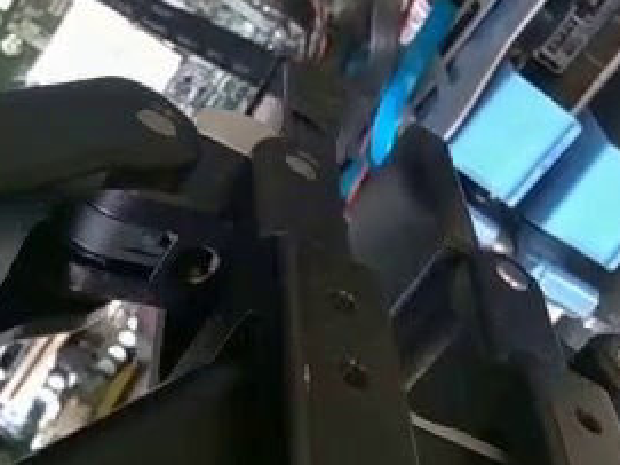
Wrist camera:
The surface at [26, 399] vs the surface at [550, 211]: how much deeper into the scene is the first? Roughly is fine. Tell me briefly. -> Roughly 19 cm.
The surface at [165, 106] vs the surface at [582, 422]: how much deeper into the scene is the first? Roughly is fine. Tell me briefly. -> Roughly 2 cm.
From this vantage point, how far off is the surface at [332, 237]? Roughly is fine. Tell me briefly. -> Estimated at 10 cm.
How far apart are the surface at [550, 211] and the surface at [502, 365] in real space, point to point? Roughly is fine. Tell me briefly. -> About 12 cm, straight-line.
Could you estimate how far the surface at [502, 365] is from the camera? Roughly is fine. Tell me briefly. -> The depth is 10 cm.
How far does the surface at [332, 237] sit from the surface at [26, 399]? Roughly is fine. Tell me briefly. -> They're about 34 cm apart.
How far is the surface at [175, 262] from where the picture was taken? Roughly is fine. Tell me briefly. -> Around 11 cm.
